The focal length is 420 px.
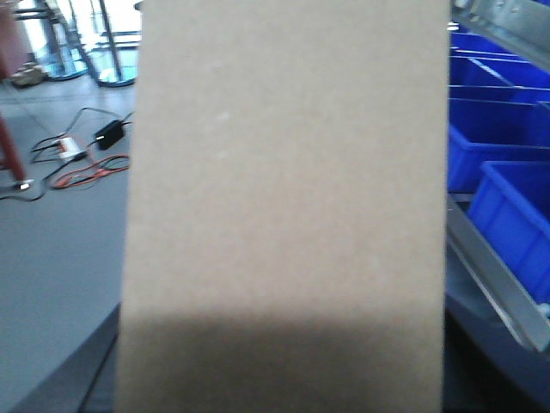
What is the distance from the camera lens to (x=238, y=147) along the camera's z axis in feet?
0.25

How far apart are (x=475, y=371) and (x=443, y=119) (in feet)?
0.15

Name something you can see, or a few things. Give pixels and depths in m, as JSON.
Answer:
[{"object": "cardboard box", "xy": [284, 172], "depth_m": 0.075}]

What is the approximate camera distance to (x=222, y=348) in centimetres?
7.3

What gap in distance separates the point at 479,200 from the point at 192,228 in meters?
1.13

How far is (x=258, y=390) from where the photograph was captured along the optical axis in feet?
0.24

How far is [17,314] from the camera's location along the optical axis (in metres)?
1.35

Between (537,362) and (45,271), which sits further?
(45,271)

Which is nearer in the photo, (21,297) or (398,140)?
(398,140)

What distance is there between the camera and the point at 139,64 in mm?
75

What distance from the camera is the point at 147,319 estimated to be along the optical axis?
73mm

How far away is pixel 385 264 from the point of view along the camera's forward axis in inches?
2.94

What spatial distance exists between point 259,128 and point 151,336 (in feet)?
0.13

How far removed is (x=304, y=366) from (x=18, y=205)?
2.13m

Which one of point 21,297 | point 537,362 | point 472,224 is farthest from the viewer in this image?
point 21,297

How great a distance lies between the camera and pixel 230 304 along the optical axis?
0.07 metres

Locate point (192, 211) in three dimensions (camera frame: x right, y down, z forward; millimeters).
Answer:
(-14, 3, 75)

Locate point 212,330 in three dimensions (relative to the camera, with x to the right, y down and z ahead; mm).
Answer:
(-11, 24, 74)
